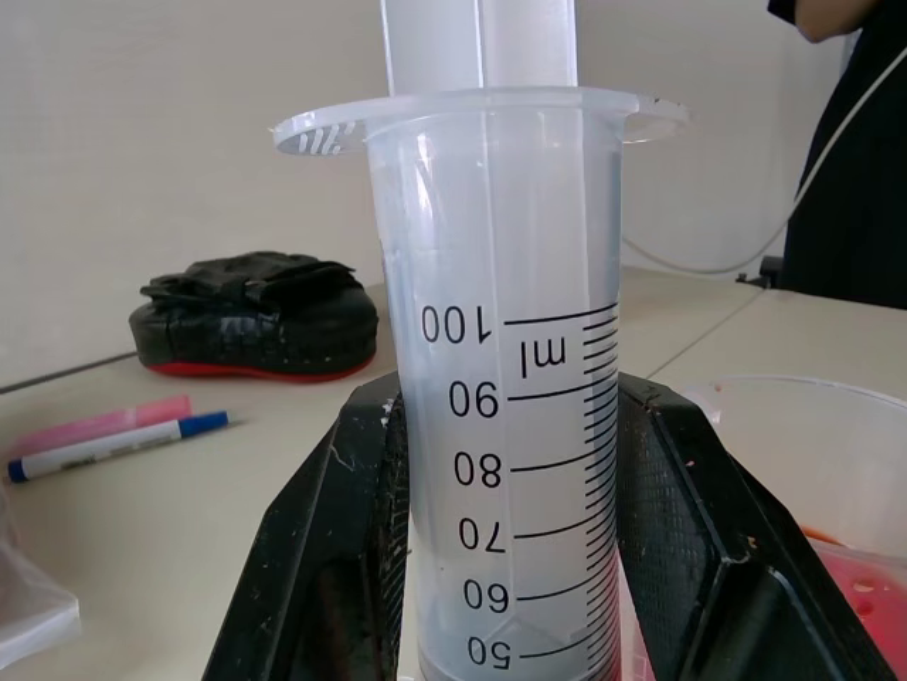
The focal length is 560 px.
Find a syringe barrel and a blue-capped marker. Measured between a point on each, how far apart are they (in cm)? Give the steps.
Syringe barrel: at (499, 197), depth: about 6.9 cm
Blue-capped marker: at (38, 464), depth: about 34.3 cm
Offset in the image plane: about 27.6 cm
Depth offset = 34.3 - 6.9 = 27.4 cm
Straight-line distance = sqrt(offset in the image plane^2 + depth offset^2) = sqrt(27.6^2 + 27.4^2) = 38.9 cm
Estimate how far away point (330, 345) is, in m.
0.45
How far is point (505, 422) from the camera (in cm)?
7.3
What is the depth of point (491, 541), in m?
0.08
